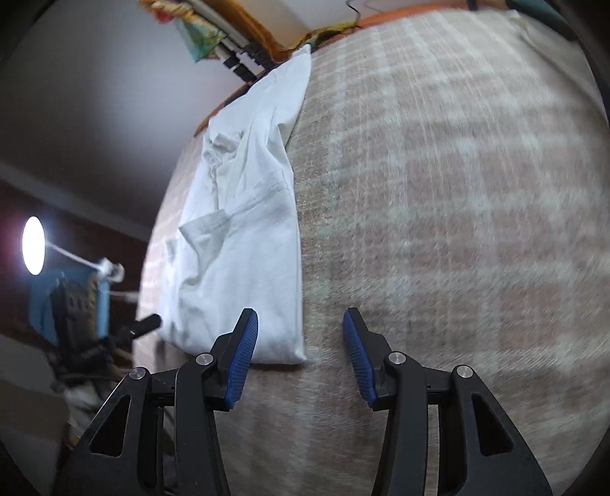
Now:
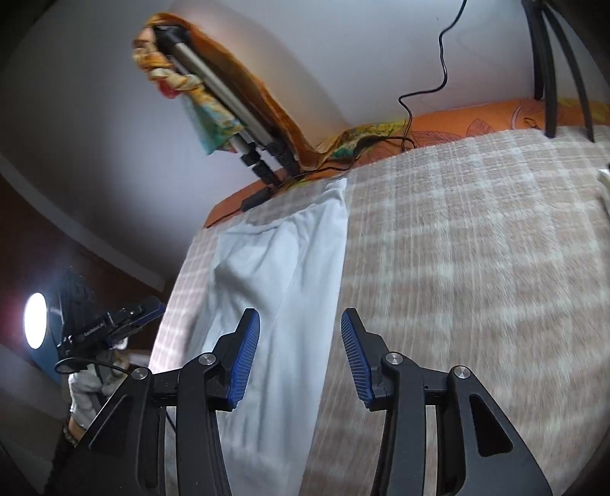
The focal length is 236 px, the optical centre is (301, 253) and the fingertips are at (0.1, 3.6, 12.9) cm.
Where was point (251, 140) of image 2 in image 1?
[231, 46]
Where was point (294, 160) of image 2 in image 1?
[268, 58]
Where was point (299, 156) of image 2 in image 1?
[272, 56]
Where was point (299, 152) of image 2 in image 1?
[273, 53]
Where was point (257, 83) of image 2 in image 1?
[235, 6]
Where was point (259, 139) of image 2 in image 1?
[238, 43]
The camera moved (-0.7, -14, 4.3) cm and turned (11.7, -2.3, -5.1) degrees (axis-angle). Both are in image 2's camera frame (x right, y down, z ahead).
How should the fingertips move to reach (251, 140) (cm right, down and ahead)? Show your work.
Same point in image 1: (231, 46)
Lens distortion: too large to triangulate
Estimated depth ~ 29.9 cm
Right of the camera ~ -7.1 cm
Down from the camera ~ -15.9 cm
From the fingertips = (right, down, depth) - fingertips = (-7.1, -15.9, 29.9) - (0.1, 3.6, 12.9) = (-7.2, -19.5, 17.0) cm
Is that point where the fingertips would close? no
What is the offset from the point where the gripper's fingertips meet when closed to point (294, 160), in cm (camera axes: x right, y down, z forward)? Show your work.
Same point in image 1: (268, 58)
Lens distortion: too large to triangulate
Estimated depth ~ 31.3 cm
Right of the camera ~ -1.0 cm
Down from the camera ~ -13.0 cm
From the fingertips = (right, down, depth) - fingertips = (-1.0, -13.0, 31.3) - (0.1, 3.6, 12.9) = (-1.1, -16.6, 18.4) cm
Is that point where the fingertips would close? no
